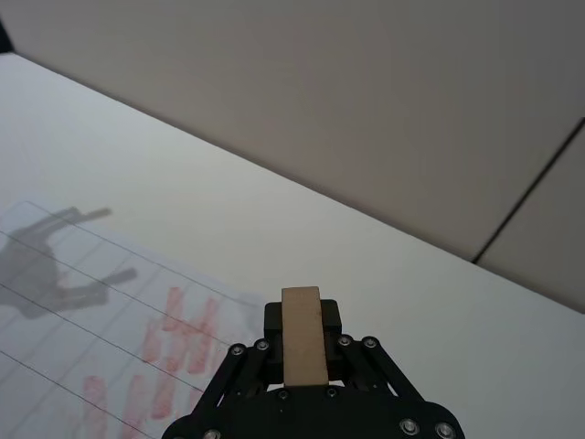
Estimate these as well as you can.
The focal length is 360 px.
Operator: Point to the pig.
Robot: can't see any pig
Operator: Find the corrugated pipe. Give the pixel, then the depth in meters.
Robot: no corrugated pipe in this image
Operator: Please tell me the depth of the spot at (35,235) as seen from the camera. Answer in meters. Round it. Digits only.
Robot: 0.33
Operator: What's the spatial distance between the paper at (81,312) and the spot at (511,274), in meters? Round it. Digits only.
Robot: 0.40
